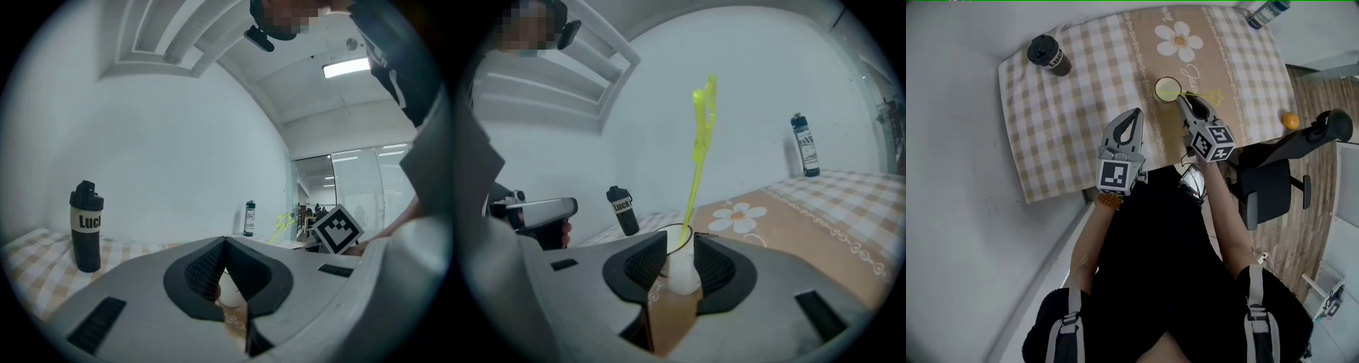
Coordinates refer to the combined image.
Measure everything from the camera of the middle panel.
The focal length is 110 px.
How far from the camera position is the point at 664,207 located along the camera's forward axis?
598 mm

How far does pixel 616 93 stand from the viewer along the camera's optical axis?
62.7cm

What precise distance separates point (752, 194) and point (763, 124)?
0.33 meters

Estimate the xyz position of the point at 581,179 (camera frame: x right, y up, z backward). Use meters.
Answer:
(-0.620, 0.001, -0.532)

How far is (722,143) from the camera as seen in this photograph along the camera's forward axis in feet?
1.52

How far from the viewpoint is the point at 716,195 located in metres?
0.50

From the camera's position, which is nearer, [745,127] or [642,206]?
[745,127]

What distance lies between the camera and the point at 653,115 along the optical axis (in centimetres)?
55.3

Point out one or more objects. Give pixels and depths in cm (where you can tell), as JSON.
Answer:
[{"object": "dark bottle", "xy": [621, 210], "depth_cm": 39.3}, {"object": "star stick", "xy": [698, 162]}, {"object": "cup", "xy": [681, 273]}]

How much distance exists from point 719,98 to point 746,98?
13.7cm

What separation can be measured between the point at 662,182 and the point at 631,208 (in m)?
0.22

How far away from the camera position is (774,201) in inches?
10.90

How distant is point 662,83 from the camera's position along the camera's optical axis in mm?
511

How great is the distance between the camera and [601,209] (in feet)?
1.98

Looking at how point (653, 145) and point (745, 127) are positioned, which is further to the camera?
point (653, 145)

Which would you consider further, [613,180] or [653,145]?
[613,180]

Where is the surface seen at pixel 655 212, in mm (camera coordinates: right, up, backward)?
(-148, -197, -609)

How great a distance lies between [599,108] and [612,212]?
0.90 m
